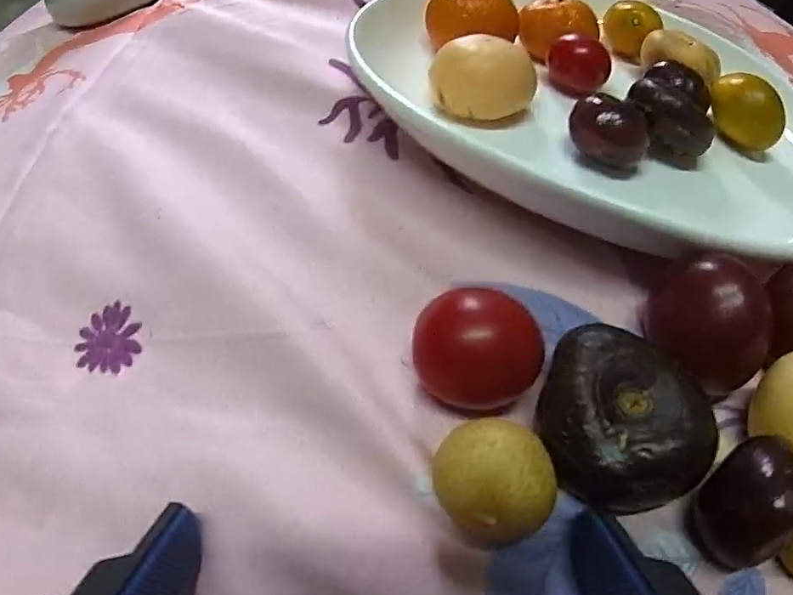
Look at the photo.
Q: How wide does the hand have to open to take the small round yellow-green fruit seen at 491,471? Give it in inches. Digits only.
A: 1.0
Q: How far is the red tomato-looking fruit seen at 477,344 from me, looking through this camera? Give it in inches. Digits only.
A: 4.7
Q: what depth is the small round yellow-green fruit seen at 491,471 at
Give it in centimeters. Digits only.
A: 10.3
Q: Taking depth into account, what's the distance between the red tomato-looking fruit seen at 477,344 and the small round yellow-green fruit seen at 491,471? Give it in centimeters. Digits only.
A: 3.1
